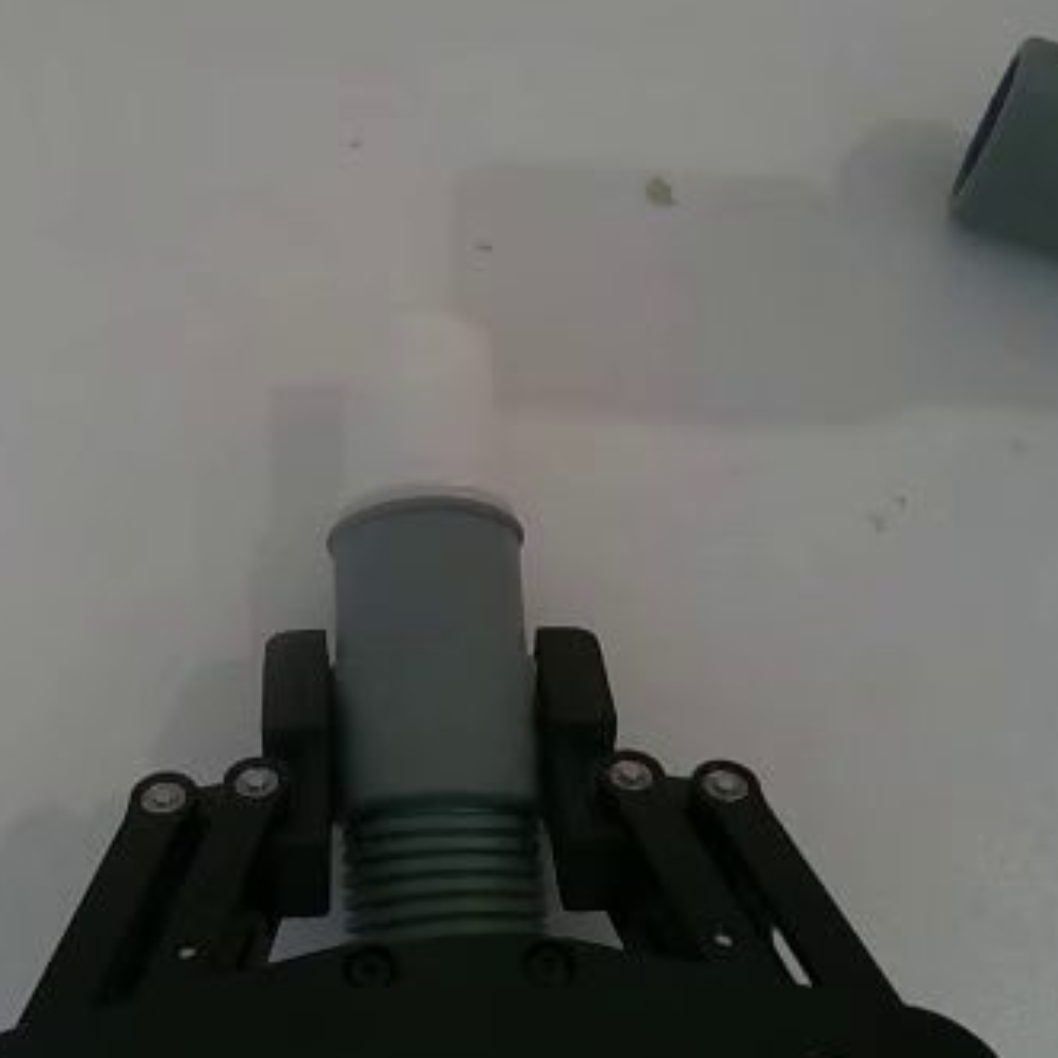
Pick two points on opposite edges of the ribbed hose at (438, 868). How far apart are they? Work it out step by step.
Actual size ~ 2.2 cm
Opposite edges: (350, 871), (538, 865)
Apparent size = sqrt((538 - 350)**2 + (871 - 865)**2) = 188 px
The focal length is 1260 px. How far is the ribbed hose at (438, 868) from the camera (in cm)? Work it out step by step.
Depth = focal length * actual size / apparent size = 1260 * 2.2 / 188 = 14.7 cm
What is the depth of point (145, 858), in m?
0.136
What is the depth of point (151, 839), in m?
0.138
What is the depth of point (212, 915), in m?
0.127
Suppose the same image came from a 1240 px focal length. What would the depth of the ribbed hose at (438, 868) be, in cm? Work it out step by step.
Depth = focal length * actual size / apparent size = 1240 * 2.2 / 188 = 14.5 cm
